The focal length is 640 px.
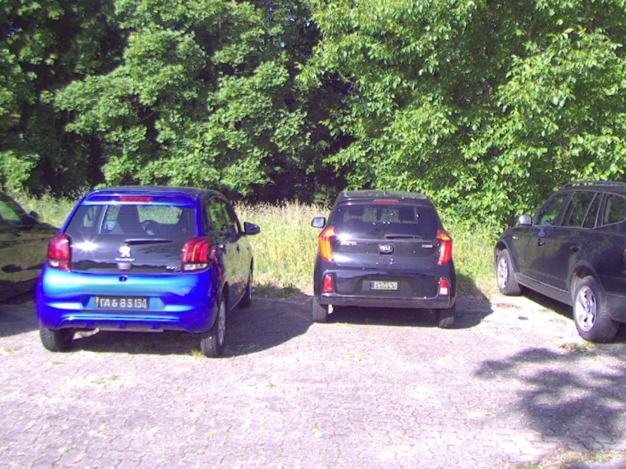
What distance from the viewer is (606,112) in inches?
530

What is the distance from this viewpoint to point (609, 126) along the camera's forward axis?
45.0 feet

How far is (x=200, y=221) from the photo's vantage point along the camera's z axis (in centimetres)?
563

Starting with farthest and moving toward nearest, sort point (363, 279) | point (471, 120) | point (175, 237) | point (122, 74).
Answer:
point (122, 74) → point (471, 120) → point (363, 279) → point (175, 237)

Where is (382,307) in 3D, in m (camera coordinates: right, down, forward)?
(0.82, 0.83, 7.70)

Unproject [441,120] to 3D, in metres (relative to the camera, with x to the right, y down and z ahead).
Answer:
(3.32, -2.83, 16.48)

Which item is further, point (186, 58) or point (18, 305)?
point (186, 58)

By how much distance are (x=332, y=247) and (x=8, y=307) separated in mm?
3714

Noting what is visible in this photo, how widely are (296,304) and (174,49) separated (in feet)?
39.1

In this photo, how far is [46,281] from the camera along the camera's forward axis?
17.9 ft

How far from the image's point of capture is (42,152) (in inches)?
919

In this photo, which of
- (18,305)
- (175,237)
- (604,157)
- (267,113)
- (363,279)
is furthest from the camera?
(267,113)

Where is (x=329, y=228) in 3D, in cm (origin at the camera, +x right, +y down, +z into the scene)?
(18, -6, 696)

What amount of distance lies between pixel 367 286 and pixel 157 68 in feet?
41.2

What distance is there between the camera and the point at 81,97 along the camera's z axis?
1983 centimetres

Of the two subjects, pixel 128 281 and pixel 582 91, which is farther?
pixel 582 91

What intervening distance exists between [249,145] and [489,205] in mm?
6779

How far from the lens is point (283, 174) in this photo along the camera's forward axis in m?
26.0

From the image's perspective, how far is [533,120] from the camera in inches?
512

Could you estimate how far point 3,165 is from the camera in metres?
18.3

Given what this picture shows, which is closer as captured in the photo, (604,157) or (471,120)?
(604,157)

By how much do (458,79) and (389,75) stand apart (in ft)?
8.92

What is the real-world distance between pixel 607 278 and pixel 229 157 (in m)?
13.5
